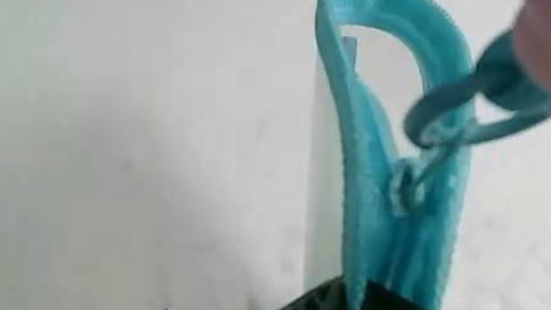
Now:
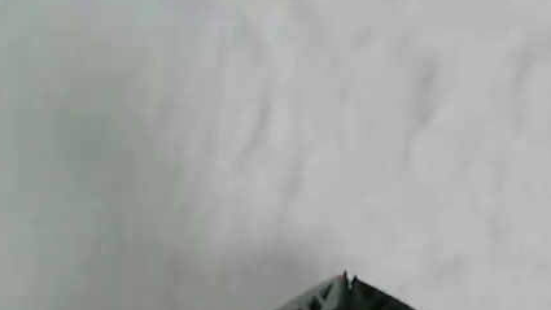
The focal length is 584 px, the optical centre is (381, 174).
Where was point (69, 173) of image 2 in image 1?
out of view
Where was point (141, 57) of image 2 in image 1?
out of view
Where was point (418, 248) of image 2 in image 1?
out of view
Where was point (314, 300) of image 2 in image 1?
on the gripper
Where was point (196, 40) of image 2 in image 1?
out of view
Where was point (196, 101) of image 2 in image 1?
out of view
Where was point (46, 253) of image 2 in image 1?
out of view
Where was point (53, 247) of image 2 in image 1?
out of view
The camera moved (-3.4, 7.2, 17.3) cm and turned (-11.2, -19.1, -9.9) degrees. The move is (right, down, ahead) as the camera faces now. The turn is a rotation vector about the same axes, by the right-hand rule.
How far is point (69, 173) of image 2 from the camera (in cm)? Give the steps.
In image 1: out of view, so can't triangulate
Estimated depth ≈ 17.0 cm
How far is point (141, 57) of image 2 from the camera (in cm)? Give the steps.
In image 1: out of view, so can't triangulate
Estimated depth ≈ 17.4 cm
